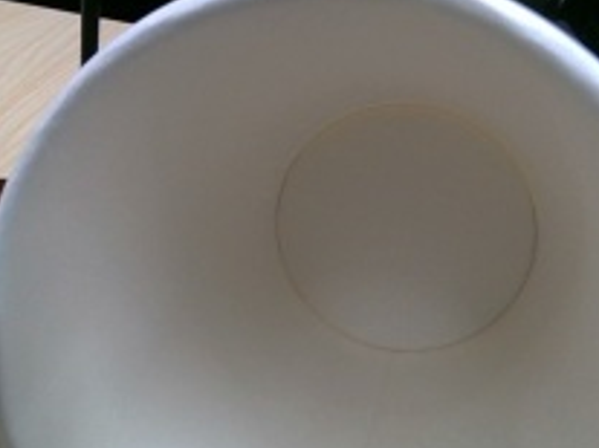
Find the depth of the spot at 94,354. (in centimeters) Estimated at 8cm.
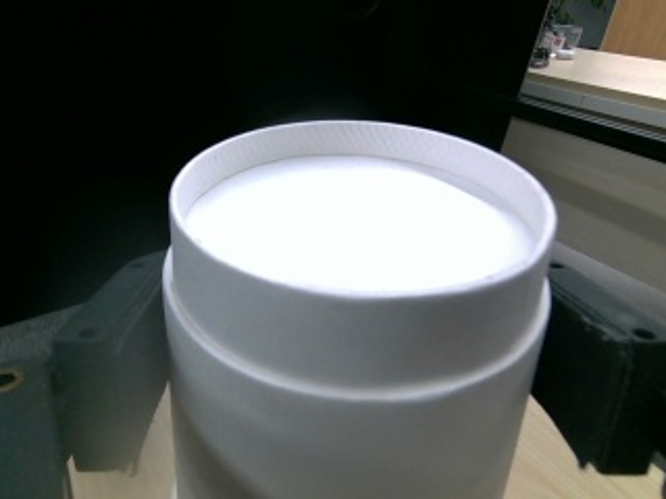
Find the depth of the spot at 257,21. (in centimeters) Estimated at 101cm.
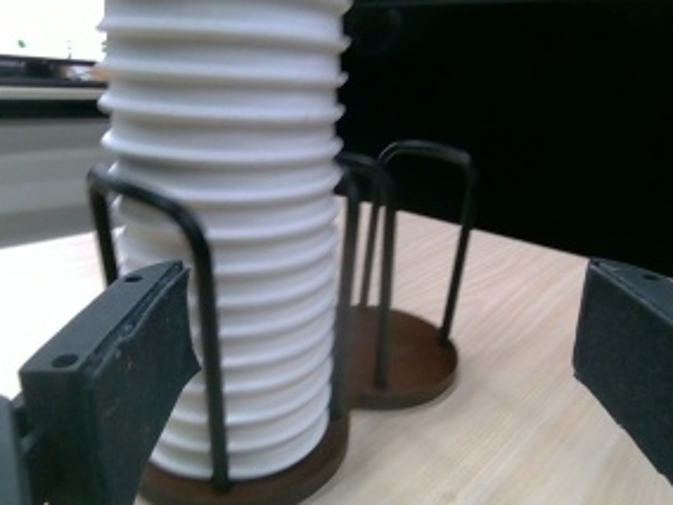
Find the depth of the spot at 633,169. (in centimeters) Estimated at 110cm.
